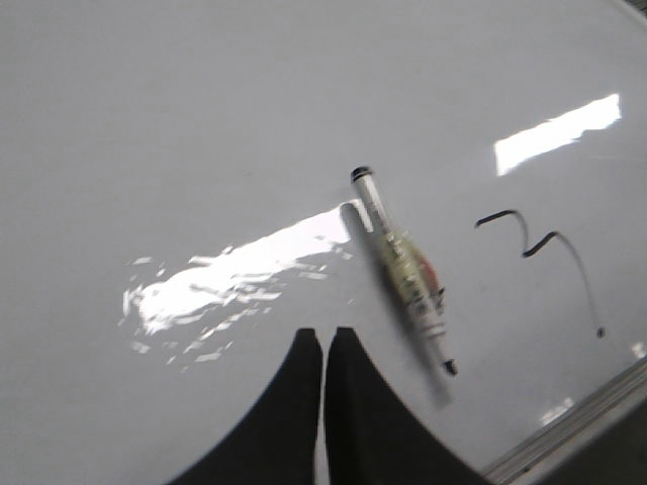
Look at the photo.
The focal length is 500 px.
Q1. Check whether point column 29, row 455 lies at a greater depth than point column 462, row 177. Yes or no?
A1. no

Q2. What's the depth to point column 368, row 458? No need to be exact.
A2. The depth of point column 368, row 458 is 7 centimeters.

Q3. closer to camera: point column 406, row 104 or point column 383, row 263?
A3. Looking at point column 406, row 104 and point column 383, row 263, the camera sits closer to point column 383, row 263.

